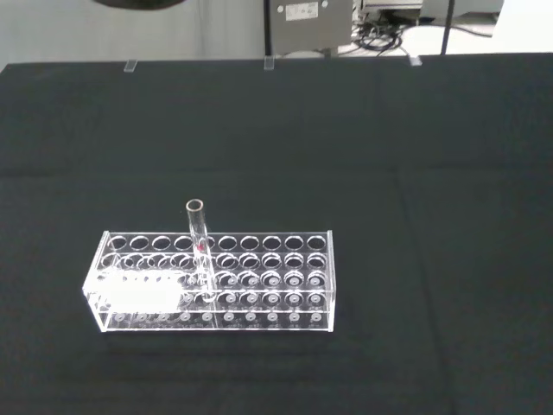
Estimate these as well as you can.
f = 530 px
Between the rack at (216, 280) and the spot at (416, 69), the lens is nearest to the rack at (216, 280).
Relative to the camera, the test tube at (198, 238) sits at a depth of 20.3 inches.
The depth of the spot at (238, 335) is 22.3 inches.
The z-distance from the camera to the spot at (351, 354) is 21.5 inches.
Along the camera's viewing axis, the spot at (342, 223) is 26.9 inches out.
